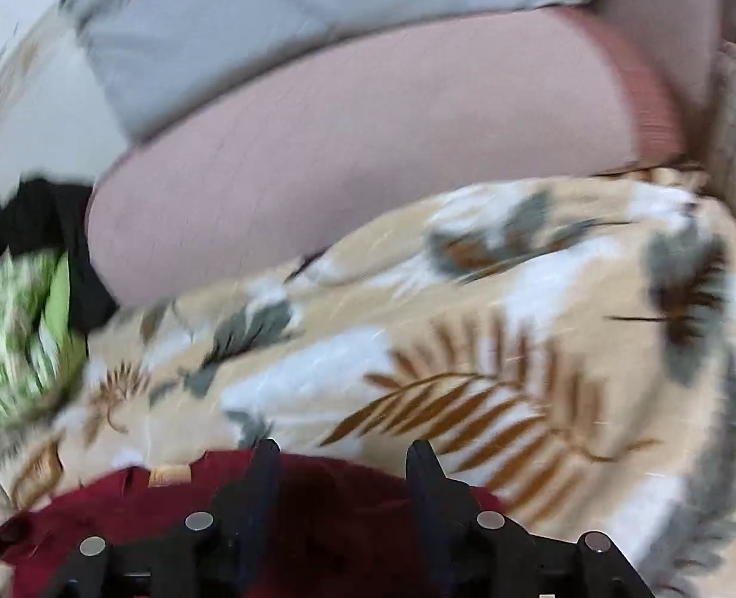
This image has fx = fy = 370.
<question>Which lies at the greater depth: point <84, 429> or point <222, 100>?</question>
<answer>point <222, 100></answer>
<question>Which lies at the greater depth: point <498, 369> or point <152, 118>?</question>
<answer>point <152, 118></answer>
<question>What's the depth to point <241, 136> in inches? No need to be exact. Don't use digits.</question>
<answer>thirteen inches</answer>
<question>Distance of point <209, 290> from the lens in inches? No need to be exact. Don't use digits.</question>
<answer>fourteen inches</answer>
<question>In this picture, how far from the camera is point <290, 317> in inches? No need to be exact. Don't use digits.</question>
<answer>thirteen inches</answer>
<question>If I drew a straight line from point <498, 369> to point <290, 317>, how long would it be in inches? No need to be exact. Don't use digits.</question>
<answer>seven inches</answer>
